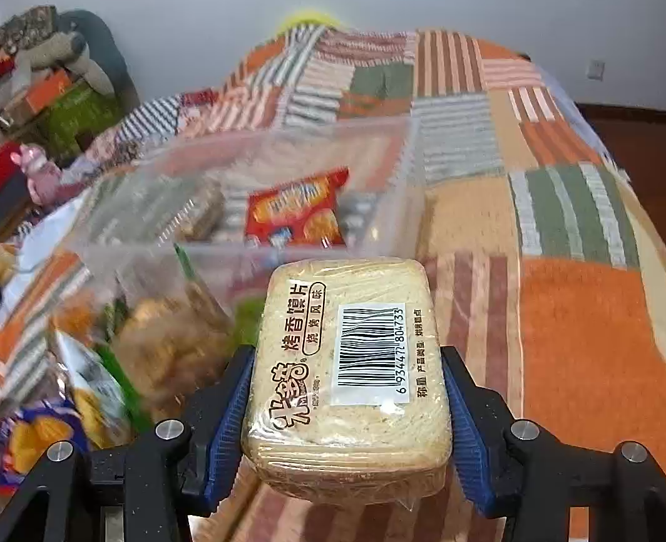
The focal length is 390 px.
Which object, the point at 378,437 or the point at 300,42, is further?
the point at 300,42

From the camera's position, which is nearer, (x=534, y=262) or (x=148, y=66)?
(x=534, y=262)

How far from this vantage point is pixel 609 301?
0.210 metres

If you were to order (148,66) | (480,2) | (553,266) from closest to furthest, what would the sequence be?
1. (553,266)
2. (480,2)
3. (148,66)

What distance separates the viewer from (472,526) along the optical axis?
0.134 m

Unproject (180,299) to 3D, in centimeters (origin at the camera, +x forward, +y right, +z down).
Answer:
(19.8, -8.2, 1.6)

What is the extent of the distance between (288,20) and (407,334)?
1.607 meters

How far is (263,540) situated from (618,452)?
0.492 ft

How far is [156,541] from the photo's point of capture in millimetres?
47

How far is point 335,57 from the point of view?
0.642m

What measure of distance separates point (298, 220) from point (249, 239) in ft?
0.134

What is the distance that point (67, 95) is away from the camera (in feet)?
4.054

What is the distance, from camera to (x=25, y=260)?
25.90 inches

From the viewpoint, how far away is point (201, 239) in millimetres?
330

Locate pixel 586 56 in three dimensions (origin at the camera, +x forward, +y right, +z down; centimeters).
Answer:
(123.2, 110.9, -93.8)

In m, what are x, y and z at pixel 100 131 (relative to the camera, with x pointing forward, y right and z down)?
(1.443, -1.058, -0.622)

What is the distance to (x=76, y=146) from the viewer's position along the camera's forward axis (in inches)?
50.67

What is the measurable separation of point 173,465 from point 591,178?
0.349 m

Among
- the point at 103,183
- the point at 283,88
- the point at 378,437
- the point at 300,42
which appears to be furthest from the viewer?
the point at 300,42

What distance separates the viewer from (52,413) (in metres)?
0.158

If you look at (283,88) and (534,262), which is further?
(283,88)

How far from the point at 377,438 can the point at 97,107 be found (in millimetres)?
1860
